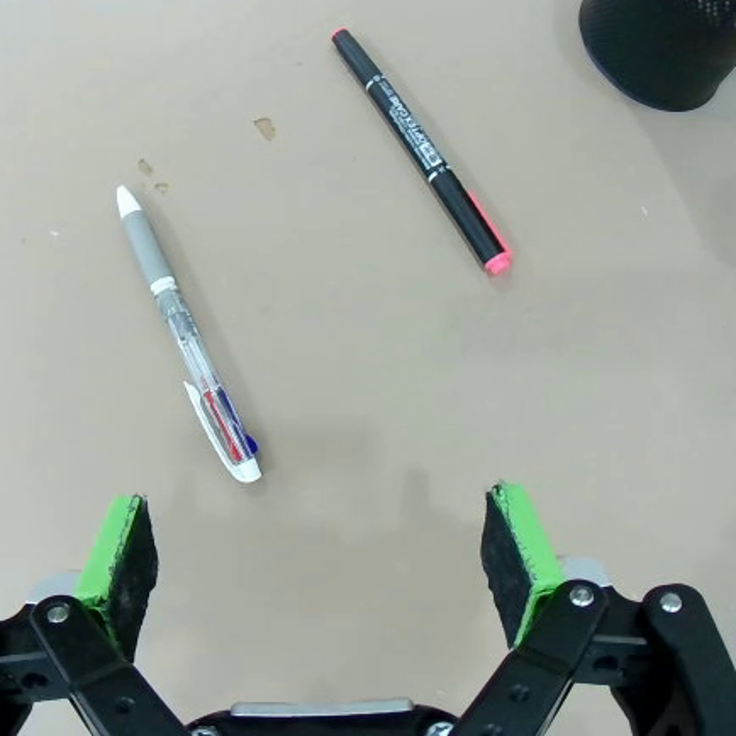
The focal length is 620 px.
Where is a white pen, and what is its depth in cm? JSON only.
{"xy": [187, 338], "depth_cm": 25.3}
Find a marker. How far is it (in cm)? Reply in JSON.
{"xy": [423, 151], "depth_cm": 24.7}
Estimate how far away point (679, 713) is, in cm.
7.2
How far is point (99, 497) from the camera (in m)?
0.259
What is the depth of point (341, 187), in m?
0.258
